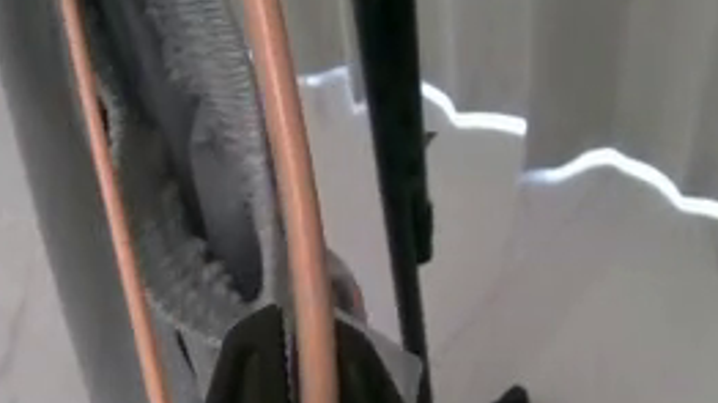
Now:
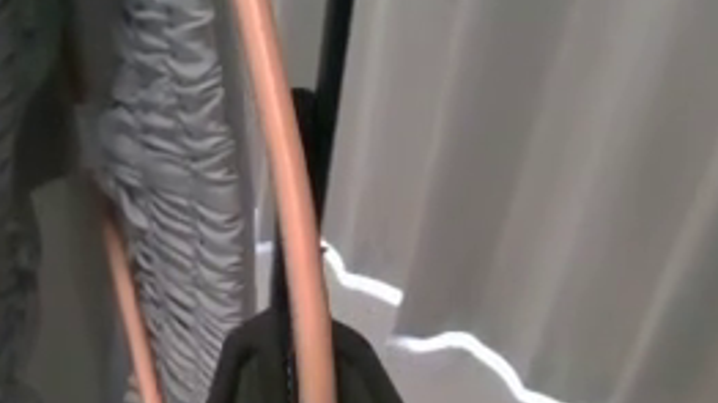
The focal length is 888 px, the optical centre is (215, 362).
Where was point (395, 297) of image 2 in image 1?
[520, 127]
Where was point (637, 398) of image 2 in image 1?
out of view
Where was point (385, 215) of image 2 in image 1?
[490, 47]
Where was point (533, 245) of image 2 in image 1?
[669, 38]
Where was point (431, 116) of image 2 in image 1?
out of view
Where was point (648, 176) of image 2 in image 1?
out of view
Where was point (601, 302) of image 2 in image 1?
out of view
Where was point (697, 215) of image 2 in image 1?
out of view
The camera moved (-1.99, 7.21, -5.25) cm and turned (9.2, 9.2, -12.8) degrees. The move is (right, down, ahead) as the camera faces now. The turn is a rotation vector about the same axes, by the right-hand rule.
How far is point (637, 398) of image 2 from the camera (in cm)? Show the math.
In image 1: out of view, so can't triangulate
Depth by eye ≈ 133.0 cm
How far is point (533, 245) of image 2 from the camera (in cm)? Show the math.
In image 1: (669, 38)
Lens distortion: small
Corrected for the turn = (669, 38) rotated by (-9.2, -9.2, 12.8) degrees = (528, 288)
Shift in y = 288 − 245 = 43 px
Pixels from centre = 288 − 362 = -74 px
Depth = (focal length × move down − pixels from centre × move ahead) / shift = (888 × 7.21 − (-74) × (-5.25)) / 43 = (6402.48 − 388.5) / 43 = 6013.98 / 43 = 139.9 cm
